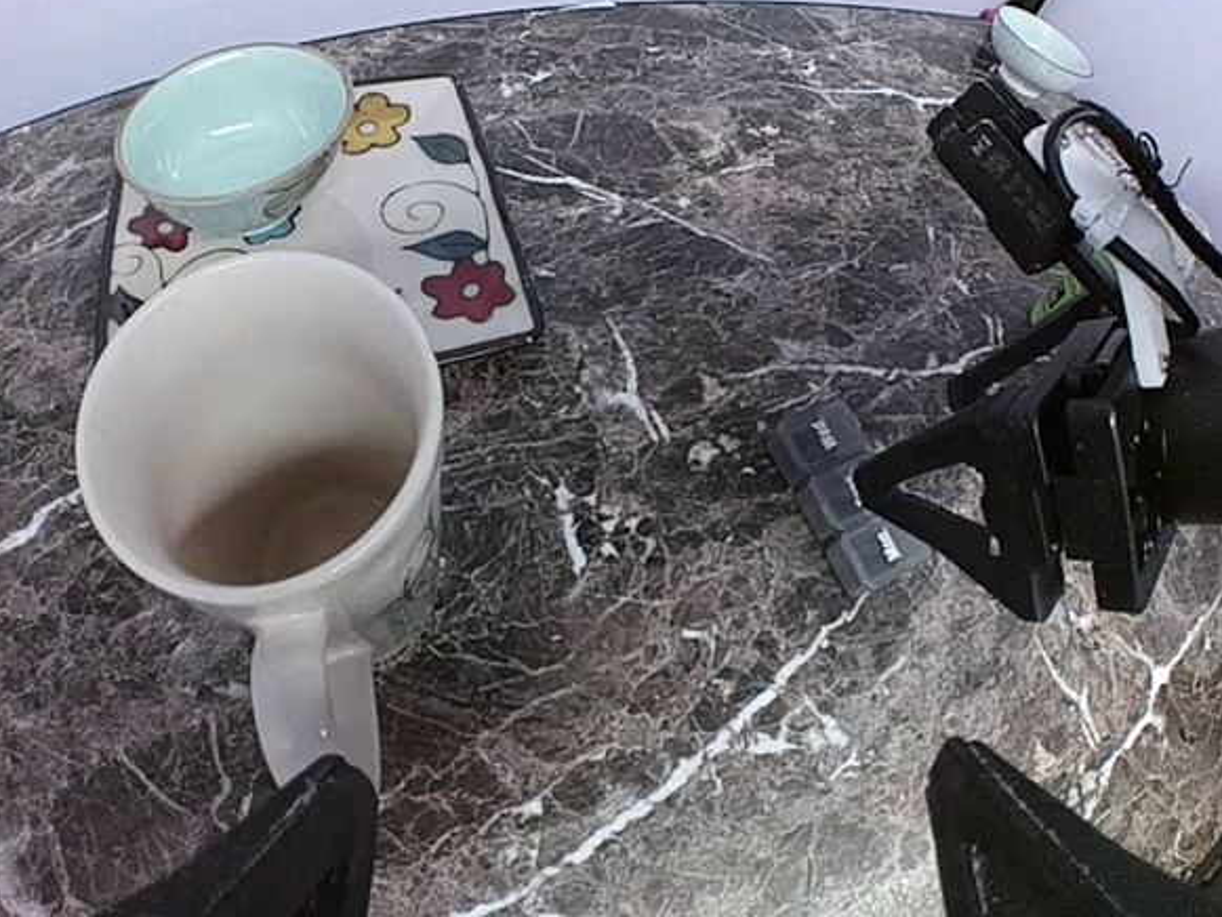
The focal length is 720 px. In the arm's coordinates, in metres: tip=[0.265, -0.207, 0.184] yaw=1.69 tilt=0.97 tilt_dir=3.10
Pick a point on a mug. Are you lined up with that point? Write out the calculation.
Mug: pixel (257, 455)
Going straight down, the gripper lands at: (549, 801)
Gap right in the image ≈ -0.109 m
Gap up in the image ≈ 0.101 m
Image right, in the arm's axes = (cos(yaw), sin(yaw)) = (cos(1.69), sin(1.69)) = (-0.119, 0.993)
Image up, in the arm's axes = (-sin(yaw), cos(yaw)) = (-0.993, -0.119)
Move = gap right * image right + gap up * image up = -0.109 * (-0.119, 0.993) + 0.101 * (-0.993, -0.119) = (-0.087, -0.120) m
Goal = tip + move = (0.265, -0.207) + (-0.087, -0.120) = (0.178, -0.327) m
Length of the move = sqrt((-0.087)^2 + (-0.120)^2) = 0.148 m
Lined up (within 0.02 m)? 0.148 >= 0.02, so no
